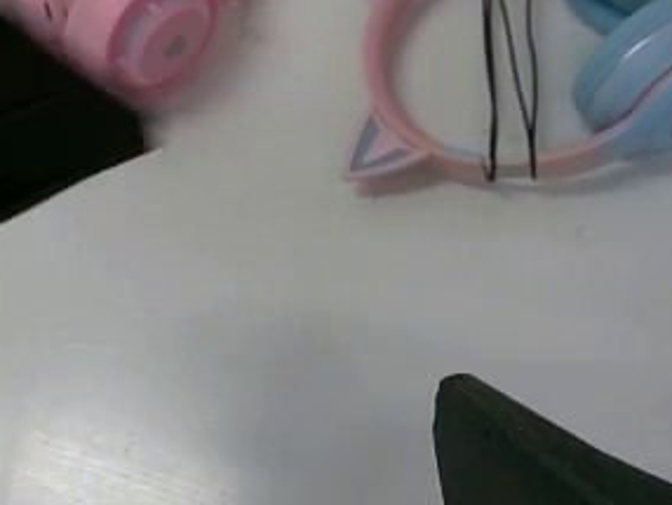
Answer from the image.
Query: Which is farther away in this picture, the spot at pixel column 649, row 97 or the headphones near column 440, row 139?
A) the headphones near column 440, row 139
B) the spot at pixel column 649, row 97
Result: A)
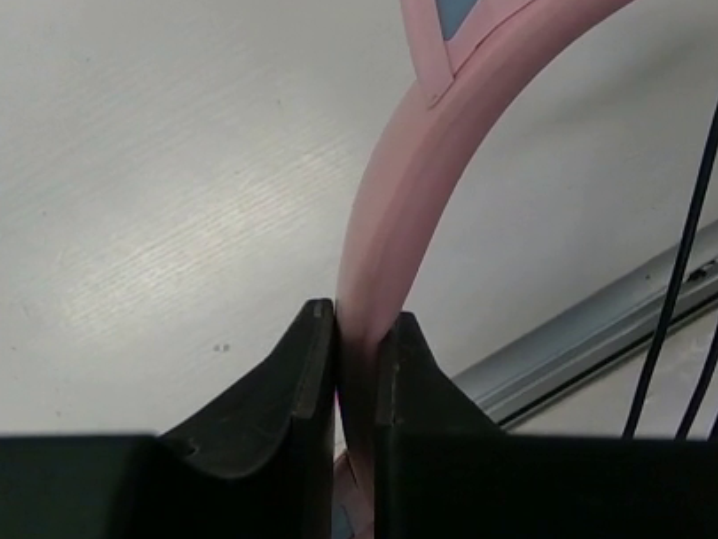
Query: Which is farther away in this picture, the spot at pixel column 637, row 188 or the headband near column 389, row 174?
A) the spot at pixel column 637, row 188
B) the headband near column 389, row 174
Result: A)
